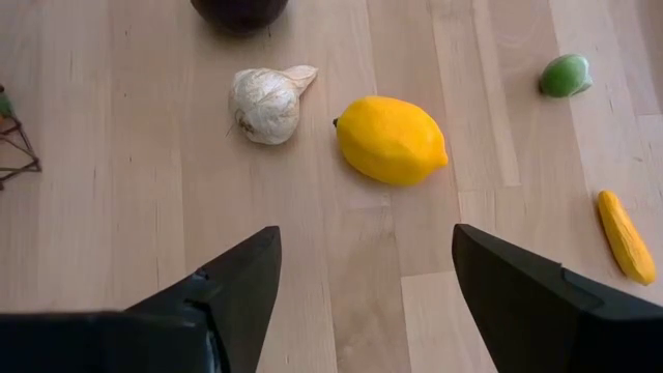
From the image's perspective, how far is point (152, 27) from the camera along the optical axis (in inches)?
9.59

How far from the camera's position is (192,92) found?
23.7 cm

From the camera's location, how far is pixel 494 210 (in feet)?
0.761

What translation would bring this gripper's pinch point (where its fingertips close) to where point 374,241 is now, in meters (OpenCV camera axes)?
(0.019, 0.017, 0.117)

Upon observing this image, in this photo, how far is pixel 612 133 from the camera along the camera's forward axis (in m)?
0.243

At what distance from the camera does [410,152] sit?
190 millimetres

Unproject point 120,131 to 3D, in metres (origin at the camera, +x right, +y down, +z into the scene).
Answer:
(-0.145, -0.040, 0.231)

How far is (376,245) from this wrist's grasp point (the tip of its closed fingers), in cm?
12.0

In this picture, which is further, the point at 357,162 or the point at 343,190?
the point at 343,190

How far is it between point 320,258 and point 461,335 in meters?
0.105

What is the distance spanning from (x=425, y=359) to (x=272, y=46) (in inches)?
9.41

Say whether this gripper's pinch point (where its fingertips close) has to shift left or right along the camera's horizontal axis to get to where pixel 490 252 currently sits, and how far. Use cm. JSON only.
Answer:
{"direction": "right", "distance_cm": 2.9}

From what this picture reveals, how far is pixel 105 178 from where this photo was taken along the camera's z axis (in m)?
0.225

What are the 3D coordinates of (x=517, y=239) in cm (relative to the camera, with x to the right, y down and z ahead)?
(12.8, 3.5, 23.0)

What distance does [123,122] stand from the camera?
0.232m

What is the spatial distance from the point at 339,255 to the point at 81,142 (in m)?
0.192

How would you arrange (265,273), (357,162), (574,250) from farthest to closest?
(574,250), (357,162), (265,273)

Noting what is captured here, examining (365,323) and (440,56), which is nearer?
(365,323)

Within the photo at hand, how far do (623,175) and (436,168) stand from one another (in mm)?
151

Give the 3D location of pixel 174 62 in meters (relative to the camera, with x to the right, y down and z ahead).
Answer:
(-0.112, -0.090, 0.240)

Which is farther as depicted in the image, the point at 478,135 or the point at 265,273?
the point at 478,135

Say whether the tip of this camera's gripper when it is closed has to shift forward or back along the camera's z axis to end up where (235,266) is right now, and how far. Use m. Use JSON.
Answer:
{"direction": "back", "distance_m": 0.032}

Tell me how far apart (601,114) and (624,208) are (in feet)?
0.229

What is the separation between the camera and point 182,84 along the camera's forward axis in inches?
9.35

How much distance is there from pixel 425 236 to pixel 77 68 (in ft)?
0.887

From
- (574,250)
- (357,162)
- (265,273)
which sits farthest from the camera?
(574,250)

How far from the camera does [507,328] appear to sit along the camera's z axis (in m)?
0.078
